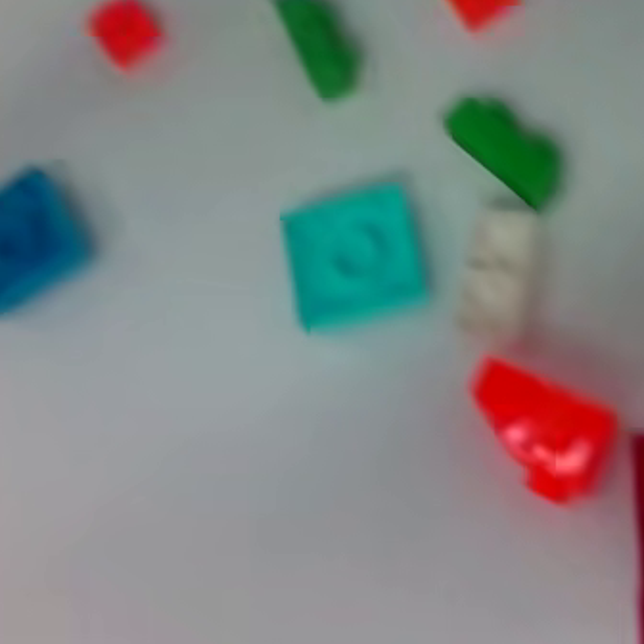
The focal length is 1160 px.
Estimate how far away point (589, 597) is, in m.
0.255
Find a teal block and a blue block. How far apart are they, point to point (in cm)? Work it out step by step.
Teal block: at (355, 253), depth ~ 28.9 cm
Blue block: at (18, 236), depth ~ 31.7 cm
Difference in the image plane ~ 9.2 cm
Depth difference = 31.7 - 28.9 = 2.8 cm
Straight-line distance = sqrt(difference in the image plane**2 + depth difference**2) = sqrt(9.2**2 + 2.8**2) = 9.6 cm
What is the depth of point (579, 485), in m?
0.254
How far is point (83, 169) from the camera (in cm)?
33.2
